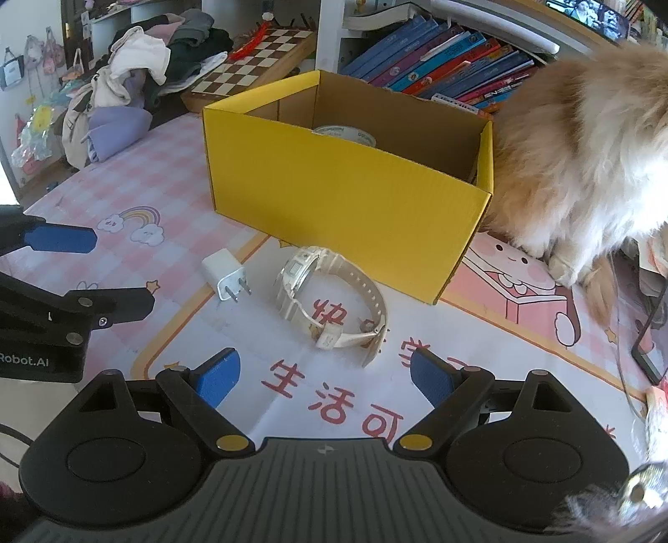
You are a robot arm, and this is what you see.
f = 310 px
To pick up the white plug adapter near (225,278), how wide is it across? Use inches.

1.2 in.

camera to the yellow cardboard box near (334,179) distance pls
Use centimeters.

21.8 cm.

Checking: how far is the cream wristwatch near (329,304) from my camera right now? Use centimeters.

24.9 cm.

